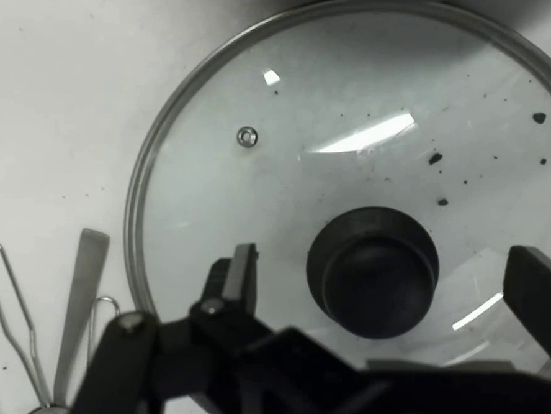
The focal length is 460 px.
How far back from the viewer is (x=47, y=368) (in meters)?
0.281

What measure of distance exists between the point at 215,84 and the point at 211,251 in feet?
0.301

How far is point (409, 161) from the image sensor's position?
0.240 m

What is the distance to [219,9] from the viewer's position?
0.233 meters

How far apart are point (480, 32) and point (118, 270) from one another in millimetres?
232

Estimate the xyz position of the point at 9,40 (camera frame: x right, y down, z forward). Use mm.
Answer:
(-139, -88, 245)

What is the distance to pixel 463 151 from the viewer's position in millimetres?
236

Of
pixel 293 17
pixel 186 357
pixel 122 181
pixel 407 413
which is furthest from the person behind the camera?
pixel 122 181

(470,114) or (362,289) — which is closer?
(362,289)

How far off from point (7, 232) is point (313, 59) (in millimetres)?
198

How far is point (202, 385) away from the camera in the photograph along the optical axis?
4.63 inches

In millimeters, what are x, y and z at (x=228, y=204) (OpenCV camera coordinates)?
(-26, -2, 253)

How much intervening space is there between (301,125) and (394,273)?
0.092 meters

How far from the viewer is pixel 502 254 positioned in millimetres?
245

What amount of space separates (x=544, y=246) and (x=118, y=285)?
0.240 m

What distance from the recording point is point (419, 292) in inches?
7.89

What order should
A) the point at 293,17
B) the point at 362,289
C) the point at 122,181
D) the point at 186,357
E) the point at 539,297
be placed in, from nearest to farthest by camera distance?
the point at 186,357 < the point at 539,297 < the point at 362,289 < the point at 293,17 < the point at 122,181

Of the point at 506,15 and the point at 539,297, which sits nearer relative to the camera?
the point at 539,297

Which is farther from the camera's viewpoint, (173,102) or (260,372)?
(173,102)

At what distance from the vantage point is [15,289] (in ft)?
0.892

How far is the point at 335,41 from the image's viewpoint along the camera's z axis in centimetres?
23.1

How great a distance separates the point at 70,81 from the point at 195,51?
6.9 centimetres

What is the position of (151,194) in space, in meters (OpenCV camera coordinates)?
(-0.069, -0.007, 0.256)
